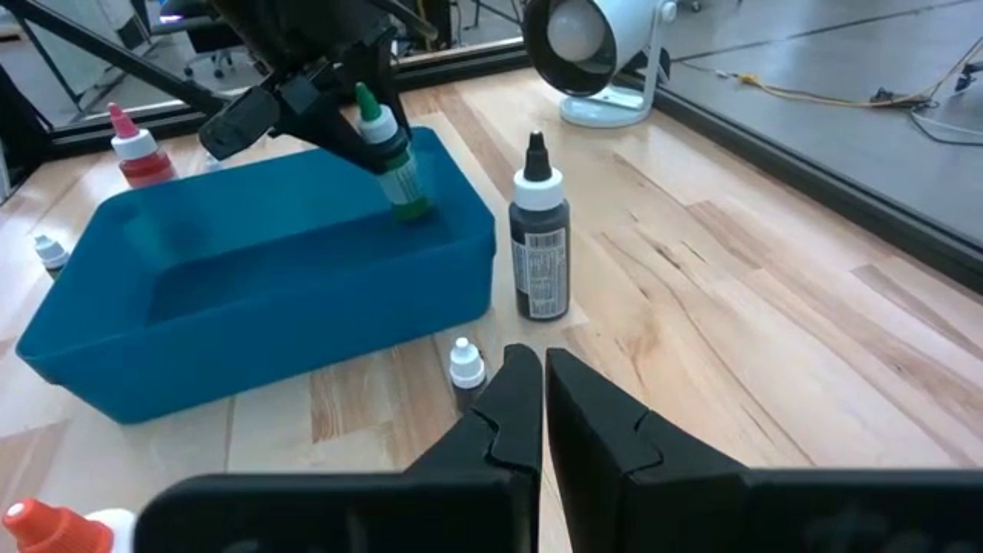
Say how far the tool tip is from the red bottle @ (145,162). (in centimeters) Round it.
That's about 42 cm.

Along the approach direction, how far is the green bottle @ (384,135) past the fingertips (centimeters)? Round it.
Something like 27 cm.

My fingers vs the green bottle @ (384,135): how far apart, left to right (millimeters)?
Just about 88 mm to the left.

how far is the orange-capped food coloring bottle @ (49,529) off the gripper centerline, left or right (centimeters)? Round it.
11 cm to the left to line up with the orange-capped food coloring bottle @ (49,529).

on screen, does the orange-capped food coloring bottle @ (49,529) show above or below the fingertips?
In the frame, the orange-capped food coloring bottle @ (49,529) is below the fingertips.

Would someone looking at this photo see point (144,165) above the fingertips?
Yes.

